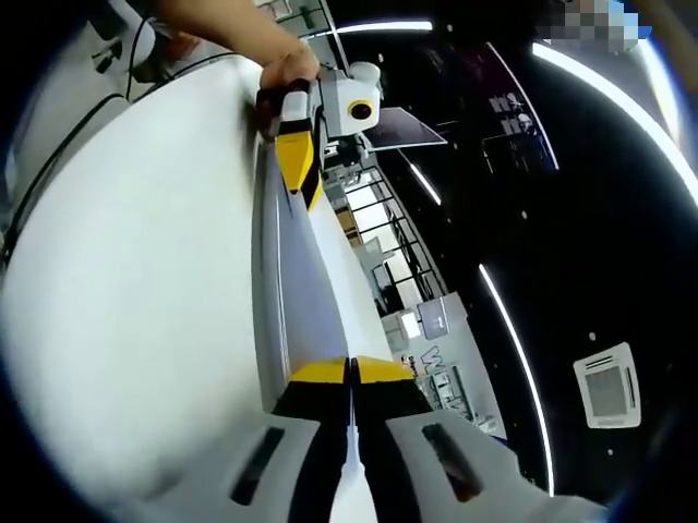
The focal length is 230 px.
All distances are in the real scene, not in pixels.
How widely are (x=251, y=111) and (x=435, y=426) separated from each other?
31.9 cm

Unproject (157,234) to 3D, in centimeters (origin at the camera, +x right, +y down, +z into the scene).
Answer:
(-7.0, -0.9, 6.2)

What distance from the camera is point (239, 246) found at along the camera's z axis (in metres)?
0.12

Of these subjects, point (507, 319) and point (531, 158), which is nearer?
point (531, 158)

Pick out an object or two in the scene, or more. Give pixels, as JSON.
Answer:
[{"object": "white table", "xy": [120, 272]}]

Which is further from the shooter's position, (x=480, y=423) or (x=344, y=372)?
(x=480, y=423)

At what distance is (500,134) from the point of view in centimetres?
55.8

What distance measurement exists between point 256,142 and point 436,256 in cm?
535.5

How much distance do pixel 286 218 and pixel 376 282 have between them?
16.213 feet

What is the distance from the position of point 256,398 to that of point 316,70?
0.942ft

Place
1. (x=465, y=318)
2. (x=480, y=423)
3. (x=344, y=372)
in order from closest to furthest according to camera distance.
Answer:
(x=344, y=372), (x=480, y=423), (x=465, y=318)

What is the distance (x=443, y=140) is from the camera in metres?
0.56

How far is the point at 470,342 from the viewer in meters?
4.62

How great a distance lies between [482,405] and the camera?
12.199ft

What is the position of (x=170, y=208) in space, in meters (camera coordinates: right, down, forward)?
(-0.074, -0.021, 0.072)

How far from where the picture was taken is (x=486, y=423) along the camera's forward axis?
11.210 feet

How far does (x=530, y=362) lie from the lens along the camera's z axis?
96.89 inches

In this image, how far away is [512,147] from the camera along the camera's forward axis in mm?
557
